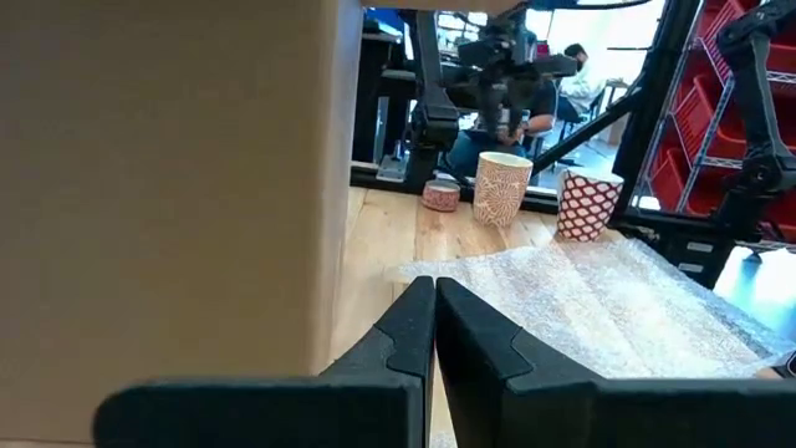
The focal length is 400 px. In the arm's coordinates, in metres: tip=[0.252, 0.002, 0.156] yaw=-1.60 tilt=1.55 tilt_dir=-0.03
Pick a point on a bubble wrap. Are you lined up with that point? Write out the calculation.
Bubble wrap: at (598, 296)
Going straight down, the gripper lands: below the picture
Gap right in the picture ≈ 0.244 m
Gap up in the picture ≈ 0.318 m
Picture right, in the arm's axes = (cos(yaw), sin(yaw)) = (cos(-1.60), sin(-1.60)) = (-0.029, -1.000)
Picture up, in the arm's axes = (-sin(yaw), cos(yaw)) = (1.000, -0.029)
Move = gap right × picture right + gap up × picture up = 0.244 × (-0.029, -1.000) + 0.318 × (1.000, -0.029) = (0.311, -0.253) m
Target = tip + move = (0.252, 0.002) + (0.311, -0.253) = (0.563, -0.251) m
Distance to move = √(0.311² + (-0.253)²) = 0.401 m
Lined up (within 0.02 m)? 0.401 ≥ 0.02, so no
